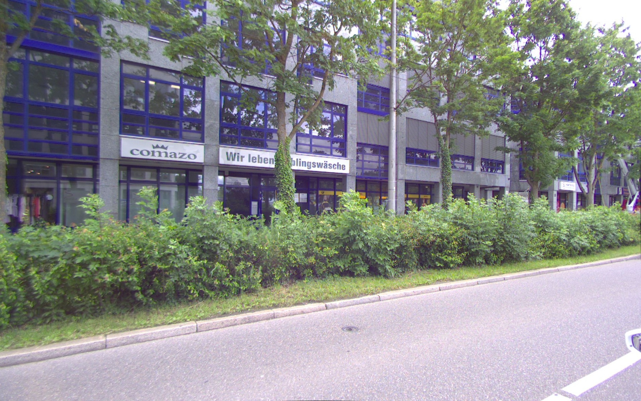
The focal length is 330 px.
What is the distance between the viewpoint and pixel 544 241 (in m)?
9.85

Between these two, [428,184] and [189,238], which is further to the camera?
[428,184]

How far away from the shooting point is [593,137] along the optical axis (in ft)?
78.0

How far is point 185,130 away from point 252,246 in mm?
10115

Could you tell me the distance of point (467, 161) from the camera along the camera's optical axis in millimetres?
23675

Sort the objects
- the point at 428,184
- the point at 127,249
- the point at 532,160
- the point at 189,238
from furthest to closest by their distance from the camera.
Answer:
the point at 428,184, the point at 532,160, the point at 189,238, the point at 127,249

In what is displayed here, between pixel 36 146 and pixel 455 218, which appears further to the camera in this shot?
pixel 36 146

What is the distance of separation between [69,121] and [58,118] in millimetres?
340

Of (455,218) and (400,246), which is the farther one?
(455,218)

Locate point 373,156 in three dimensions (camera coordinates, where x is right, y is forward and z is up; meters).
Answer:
(3.04, 19.96, 2.71)

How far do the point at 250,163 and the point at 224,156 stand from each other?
1.23m

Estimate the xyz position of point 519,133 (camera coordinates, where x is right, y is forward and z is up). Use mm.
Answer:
(11046, 18421, 3733)

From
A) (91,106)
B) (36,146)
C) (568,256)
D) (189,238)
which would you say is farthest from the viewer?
(91,106)

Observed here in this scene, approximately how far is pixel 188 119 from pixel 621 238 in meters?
18.4

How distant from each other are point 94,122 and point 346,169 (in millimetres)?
11433

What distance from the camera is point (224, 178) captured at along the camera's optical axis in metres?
17.3

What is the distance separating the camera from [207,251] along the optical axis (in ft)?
16.6

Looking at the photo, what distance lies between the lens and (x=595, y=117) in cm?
2276

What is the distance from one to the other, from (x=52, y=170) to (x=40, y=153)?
6.09 feet

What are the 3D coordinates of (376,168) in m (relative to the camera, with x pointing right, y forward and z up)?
(3.26, 19.91, 1.97)

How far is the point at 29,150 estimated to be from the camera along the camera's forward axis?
11707 mm

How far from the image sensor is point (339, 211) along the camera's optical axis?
655 cm

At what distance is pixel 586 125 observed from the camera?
22.4 meters
